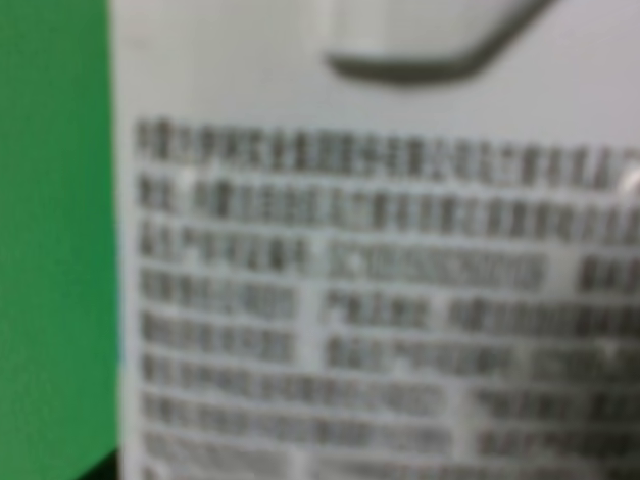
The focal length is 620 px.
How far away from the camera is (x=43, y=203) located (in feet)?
0.52

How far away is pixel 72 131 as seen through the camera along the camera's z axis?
0.16m

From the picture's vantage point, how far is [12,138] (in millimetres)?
162

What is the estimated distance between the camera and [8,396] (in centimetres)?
14.7

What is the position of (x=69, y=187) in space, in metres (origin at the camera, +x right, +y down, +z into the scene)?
(-0.064, -0.013, 0.159)

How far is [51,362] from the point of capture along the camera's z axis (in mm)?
149

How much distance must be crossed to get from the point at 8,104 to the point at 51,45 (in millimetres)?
19

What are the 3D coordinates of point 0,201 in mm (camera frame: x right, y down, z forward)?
(-81, -10, 158)

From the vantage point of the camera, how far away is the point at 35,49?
166mm

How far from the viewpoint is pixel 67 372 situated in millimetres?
148

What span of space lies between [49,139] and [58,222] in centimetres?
2.2

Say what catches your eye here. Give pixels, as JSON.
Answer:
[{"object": "carton", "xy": [381, 301]}]

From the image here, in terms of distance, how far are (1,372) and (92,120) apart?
0.07 meters

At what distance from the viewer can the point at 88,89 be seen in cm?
16.4
